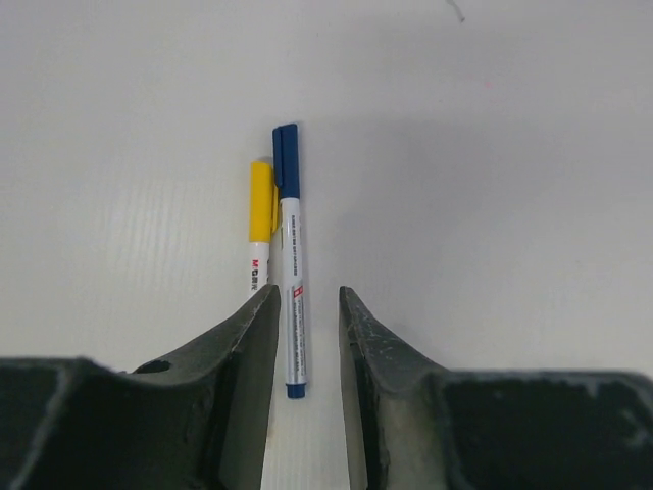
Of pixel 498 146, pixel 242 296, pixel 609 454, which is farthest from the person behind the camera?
pixel 498 146

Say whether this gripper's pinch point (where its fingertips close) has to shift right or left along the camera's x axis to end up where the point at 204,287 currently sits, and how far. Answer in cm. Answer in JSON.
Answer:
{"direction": "left", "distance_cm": 6.4}

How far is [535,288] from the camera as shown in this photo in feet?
0.705

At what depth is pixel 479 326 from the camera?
210mm

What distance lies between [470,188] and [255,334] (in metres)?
0.166

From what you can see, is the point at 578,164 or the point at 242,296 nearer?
the point at 242,296

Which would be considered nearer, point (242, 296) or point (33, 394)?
point (33, 394)

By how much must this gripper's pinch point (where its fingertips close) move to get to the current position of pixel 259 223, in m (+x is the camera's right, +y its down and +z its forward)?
(-0.035, -0.031, 0.054)

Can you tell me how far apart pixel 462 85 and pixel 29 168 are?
9.66 inches

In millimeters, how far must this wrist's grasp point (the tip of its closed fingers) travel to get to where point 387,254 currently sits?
73

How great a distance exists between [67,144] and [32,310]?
0.090 metres

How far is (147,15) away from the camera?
8.99 inches

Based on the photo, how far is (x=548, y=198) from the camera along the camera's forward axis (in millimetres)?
223

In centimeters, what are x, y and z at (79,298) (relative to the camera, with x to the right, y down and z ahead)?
(-12.6, 2.6, 20.3)

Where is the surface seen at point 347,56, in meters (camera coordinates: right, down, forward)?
(0.013, -0.111, 0.230)

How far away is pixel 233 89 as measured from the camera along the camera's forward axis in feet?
0.735

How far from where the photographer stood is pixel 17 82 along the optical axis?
0.718 ft

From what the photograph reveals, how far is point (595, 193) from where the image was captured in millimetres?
225

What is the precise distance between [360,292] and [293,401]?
65mm

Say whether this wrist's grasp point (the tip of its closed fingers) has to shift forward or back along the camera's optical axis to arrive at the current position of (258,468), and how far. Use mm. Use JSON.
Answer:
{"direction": "back", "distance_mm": 39}

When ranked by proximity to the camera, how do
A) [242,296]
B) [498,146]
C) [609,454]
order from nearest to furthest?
[609,454], [242,296], [498,146]

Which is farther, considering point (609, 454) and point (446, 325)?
point (446, 325)

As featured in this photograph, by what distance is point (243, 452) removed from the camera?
0.288 feet

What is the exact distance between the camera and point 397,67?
0.231m

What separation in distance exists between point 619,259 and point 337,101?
18.1 cm

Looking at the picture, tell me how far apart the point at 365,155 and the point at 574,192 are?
12.1 centimetres

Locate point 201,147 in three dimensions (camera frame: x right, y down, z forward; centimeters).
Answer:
(-6.8, -5.5, 21.8)
